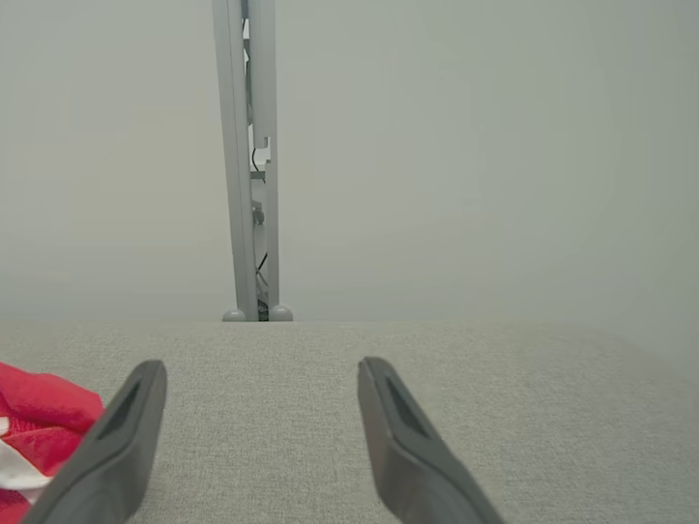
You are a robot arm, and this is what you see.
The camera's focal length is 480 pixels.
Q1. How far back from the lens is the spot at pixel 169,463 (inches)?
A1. 10.3 inches

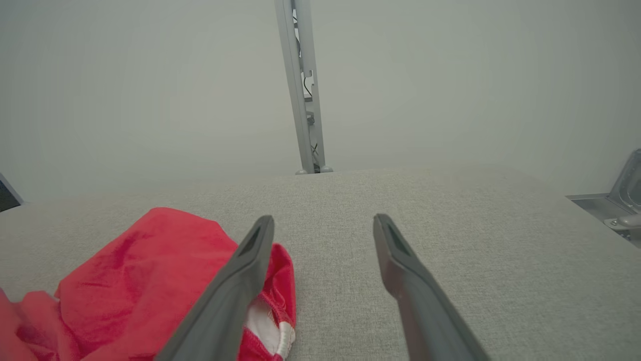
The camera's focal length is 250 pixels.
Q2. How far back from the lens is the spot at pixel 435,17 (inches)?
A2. 21.7 inches

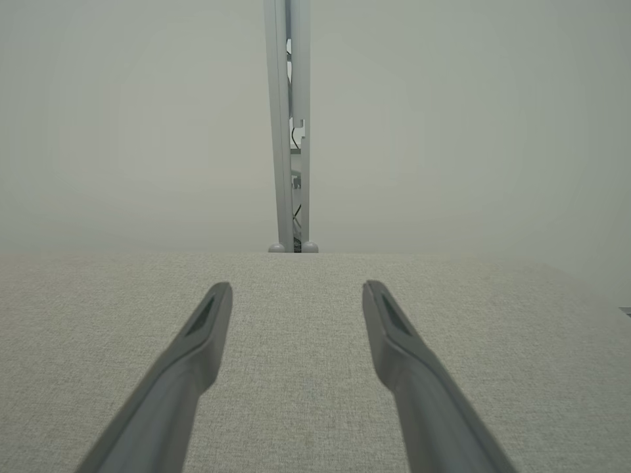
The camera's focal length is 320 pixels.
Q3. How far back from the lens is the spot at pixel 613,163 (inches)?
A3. 26.6 inches

